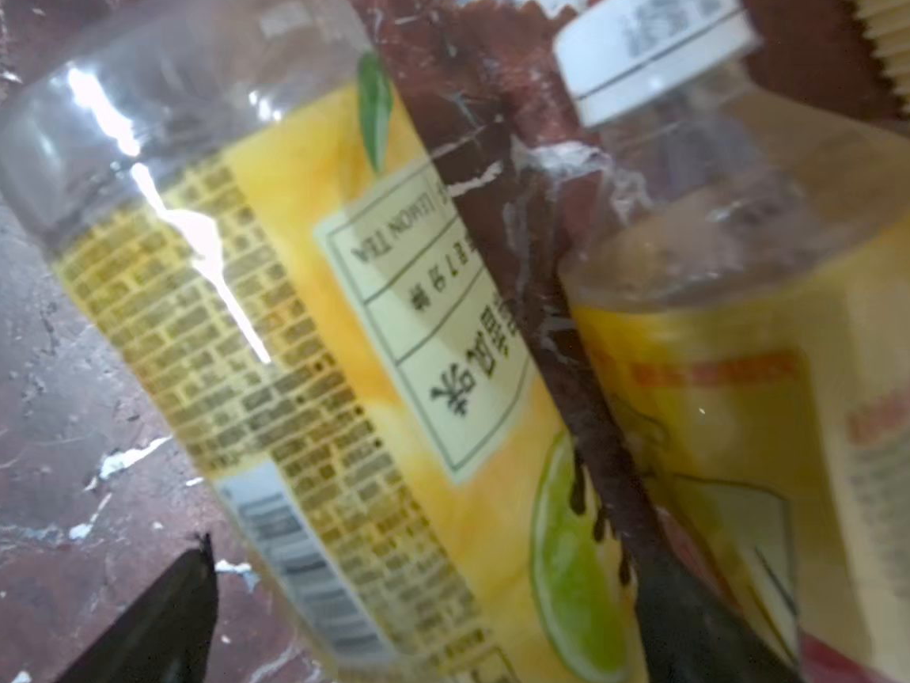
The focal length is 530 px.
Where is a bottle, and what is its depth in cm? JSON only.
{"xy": [220, 182], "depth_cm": 6.2}
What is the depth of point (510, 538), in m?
0.075
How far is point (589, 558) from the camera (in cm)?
8.1
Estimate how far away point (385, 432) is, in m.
0.070
